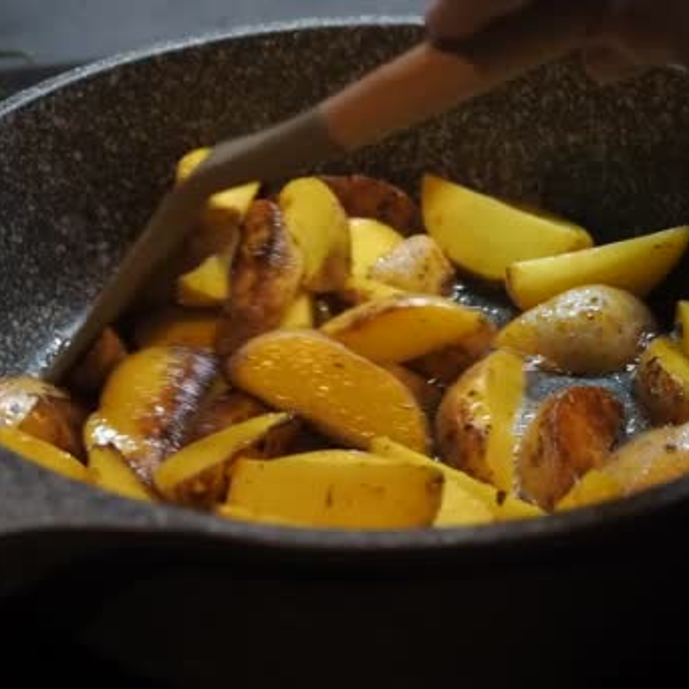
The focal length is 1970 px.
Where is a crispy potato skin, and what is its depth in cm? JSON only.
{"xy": [583, 331], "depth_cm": 65.0}
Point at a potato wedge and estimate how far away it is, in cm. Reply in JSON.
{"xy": [337, 490], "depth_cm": 54.4}
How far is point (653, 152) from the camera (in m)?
0.695
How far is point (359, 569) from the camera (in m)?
0.484
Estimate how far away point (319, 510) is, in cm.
54.6
